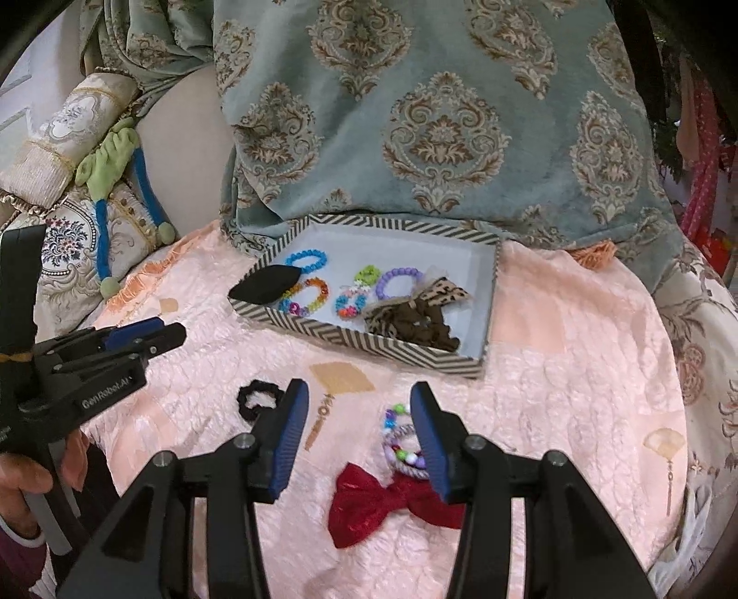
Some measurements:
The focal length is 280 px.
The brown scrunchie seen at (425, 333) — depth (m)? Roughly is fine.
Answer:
0.28 m.
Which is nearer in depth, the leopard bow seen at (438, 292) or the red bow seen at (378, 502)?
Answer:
The red bow.
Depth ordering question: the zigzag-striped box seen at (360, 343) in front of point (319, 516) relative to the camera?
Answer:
Nope.
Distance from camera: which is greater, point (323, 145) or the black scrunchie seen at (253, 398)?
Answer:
Point (323, 145).
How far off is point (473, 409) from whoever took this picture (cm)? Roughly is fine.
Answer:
23 cm.
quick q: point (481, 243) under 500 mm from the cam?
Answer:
Yep.
